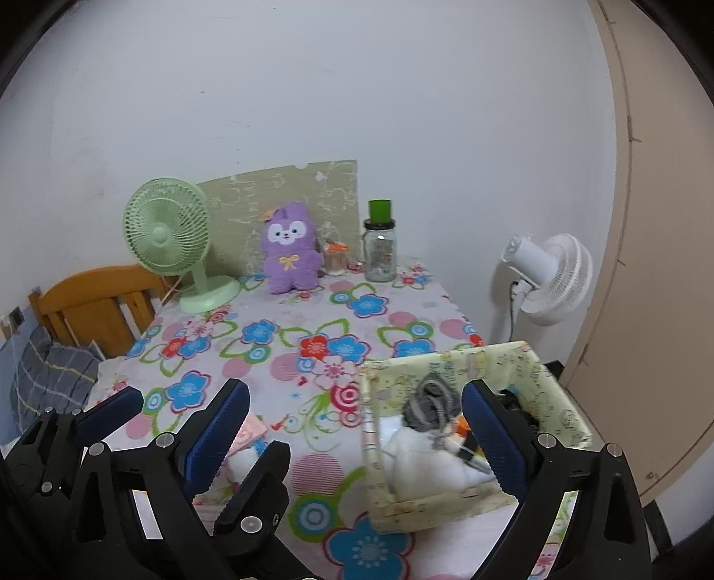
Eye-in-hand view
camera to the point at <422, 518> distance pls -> I'd estimate 14.4 centimetres.
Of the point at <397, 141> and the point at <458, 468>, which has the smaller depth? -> The point at <458, 468> sits closer.
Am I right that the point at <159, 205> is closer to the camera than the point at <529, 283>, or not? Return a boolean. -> True
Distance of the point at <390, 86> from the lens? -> Approximately 52.9 centimetres.
